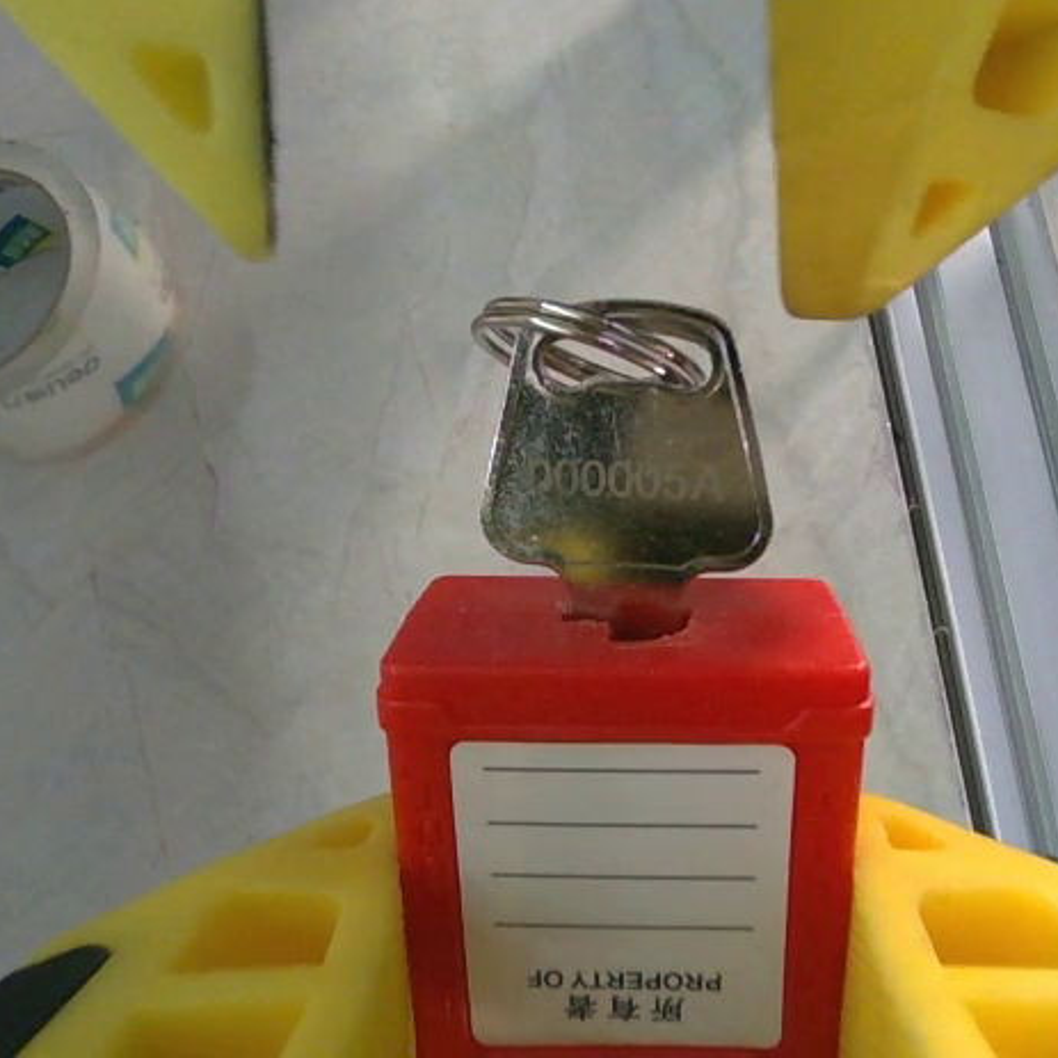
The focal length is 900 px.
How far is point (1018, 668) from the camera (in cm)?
27.6
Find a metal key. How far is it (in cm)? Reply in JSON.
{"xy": [627, 485], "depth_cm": 7.3}
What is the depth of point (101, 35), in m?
0.062
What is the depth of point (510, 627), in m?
0.074
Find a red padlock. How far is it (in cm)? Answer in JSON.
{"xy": [627, 816], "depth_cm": 7.0}
